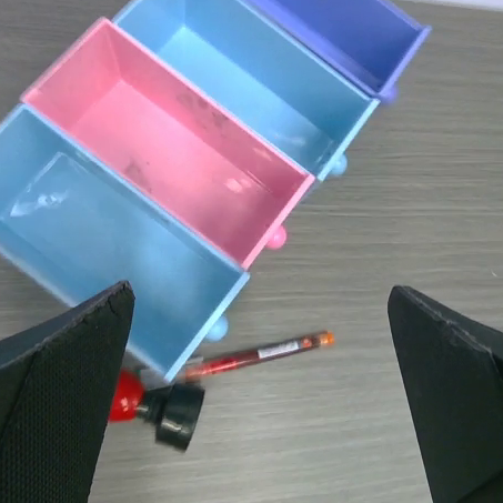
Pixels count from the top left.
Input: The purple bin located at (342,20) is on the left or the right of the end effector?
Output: right
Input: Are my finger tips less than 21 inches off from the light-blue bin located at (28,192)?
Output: yes
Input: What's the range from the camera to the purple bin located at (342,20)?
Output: 13.9 inches
